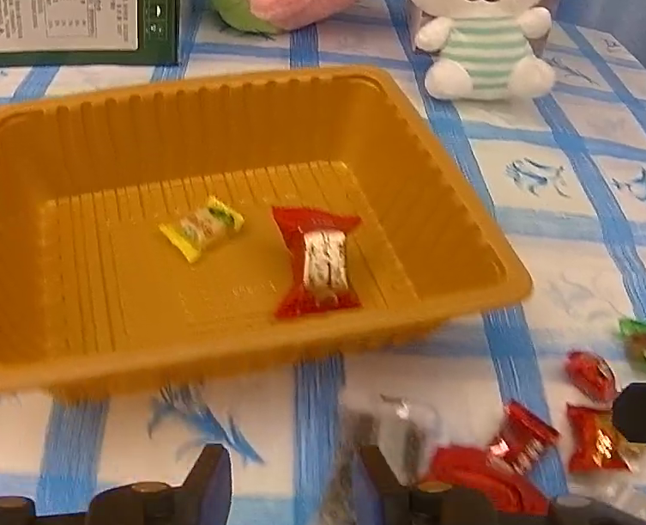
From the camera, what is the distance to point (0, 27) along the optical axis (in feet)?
1.618

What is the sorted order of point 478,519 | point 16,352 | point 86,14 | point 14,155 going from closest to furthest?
point 478,519 < point 16,352 < point 14,155 < point 86,14

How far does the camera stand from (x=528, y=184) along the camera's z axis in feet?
1.572

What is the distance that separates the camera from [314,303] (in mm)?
349

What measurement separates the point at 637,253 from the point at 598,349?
0.114m

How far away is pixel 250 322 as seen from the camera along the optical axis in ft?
1.146

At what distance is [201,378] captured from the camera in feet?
1.027

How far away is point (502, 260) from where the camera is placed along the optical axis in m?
0.323

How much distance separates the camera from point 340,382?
332 millimetres

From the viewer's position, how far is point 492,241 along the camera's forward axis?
331mm

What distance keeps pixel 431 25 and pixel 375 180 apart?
0.634ft

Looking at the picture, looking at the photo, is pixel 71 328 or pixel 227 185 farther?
pixel 227 185

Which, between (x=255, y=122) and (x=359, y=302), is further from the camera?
(x=255, y=122)

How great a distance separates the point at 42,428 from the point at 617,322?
0.352 metres

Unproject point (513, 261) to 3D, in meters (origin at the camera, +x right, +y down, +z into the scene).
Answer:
(0.099, -0.001, 0.322)

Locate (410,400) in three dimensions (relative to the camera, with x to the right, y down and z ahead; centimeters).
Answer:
(4.6, 7.2, 33.0)

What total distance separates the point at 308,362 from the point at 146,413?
0.295 feet

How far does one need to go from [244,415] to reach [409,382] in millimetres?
90

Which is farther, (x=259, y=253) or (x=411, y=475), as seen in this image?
(x=259, y=253)

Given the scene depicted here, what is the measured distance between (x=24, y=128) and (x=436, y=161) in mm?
253

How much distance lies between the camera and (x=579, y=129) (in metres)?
0.557

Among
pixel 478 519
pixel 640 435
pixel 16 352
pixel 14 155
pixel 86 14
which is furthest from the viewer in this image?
pixel 86 14

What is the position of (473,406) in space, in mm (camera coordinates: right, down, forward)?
(81, 76, 332)
